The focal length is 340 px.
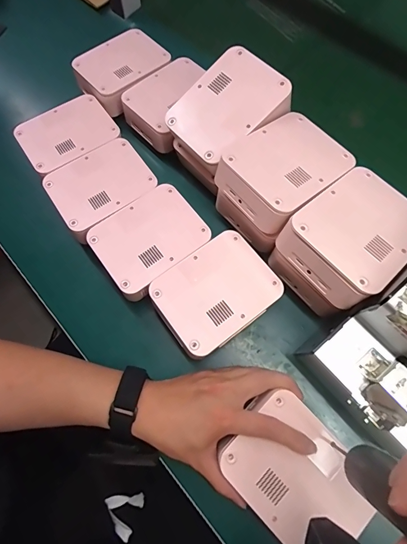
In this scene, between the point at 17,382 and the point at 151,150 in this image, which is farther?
the point at 151,150

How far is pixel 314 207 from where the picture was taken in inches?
13.13

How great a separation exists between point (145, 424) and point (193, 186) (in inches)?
12.93

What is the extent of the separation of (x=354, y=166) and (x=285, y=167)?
78 millimetres

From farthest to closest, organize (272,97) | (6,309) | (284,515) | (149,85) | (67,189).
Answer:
1. (6,309)
2. (149,85)
3. (67,189)
4. (272,97)
5. (284,515)

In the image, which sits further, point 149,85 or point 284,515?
point 149,85

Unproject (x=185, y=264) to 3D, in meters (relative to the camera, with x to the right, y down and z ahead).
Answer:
(-0.022, -0.010, 0.390)

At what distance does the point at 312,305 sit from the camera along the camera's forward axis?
40.4 cm

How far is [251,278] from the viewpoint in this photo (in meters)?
0.39

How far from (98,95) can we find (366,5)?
1.927ft

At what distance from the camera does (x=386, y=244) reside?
0.33m

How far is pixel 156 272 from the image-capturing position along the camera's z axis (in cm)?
38.6

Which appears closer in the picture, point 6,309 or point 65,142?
point 65,142

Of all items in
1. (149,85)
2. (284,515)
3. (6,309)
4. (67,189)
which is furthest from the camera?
(6,309)

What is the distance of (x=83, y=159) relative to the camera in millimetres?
430

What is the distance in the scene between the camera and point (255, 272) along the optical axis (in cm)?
39.2

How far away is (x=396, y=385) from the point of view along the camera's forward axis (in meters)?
0.31

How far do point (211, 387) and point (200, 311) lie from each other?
75mm

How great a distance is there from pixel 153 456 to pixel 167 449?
39 millimetres

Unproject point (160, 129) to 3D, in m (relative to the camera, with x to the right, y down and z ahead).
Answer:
(-0.057, -0.189, 0.430)

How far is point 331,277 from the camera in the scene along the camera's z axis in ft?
1.07

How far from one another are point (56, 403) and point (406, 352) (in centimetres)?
33.9

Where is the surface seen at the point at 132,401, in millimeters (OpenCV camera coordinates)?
(-71, 125, 341)
